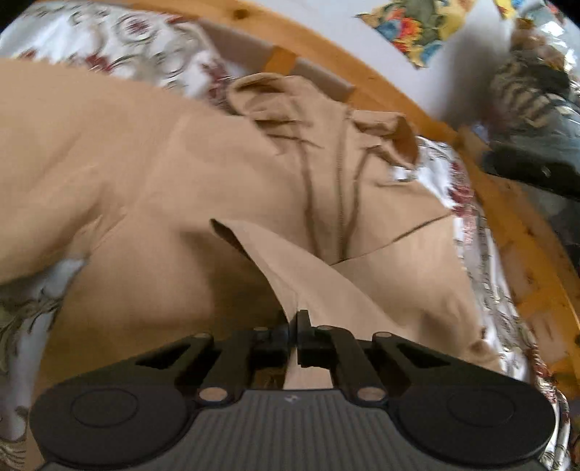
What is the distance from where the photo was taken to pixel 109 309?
0.141 m

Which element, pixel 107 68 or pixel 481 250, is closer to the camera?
pixel 107 68

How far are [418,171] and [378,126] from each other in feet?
0.438

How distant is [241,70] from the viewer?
390 millimetres

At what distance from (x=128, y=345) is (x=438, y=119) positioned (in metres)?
0.844

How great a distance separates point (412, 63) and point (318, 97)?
1.196 feet

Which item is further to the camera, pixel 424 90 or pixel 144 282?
pixel 424 90

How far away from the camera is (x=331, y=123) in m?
0.346

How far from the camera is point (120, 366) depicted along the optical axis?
0.063 metres

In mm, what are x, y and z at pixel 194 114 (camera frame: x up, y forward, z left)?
(158, 268, 115)

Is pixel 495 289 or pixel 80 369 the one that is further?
pixel 495 289

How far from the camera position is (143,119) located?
212 mm

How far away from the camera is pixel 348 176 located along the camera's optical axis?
0.354 meters

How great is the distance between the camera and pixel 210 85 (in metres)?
0.318

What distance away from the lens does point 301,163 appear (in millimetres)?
323

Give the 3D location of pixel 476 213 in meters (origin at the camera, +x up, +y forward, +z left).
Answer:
(0.092, 0.540, -0.441)

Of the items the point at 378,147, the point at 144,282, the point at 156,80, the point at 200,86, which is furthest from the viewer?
the point at 378,147

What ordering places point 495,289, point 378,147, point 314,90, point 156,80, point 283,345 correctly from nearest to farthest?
point 283,345 < point 156,80 < point 314,90 < point 378,147 < point 495,289

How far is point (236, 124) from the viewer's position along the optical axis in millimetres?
294

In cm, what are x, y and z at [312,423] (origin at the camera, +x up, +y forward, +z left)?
(-3.7, 5.0, -0.4)

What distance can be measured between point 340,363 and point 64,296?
0.554 feet

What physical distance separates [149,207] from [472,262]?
1.889 feet

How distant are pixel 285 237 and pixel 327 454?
0.808 feet
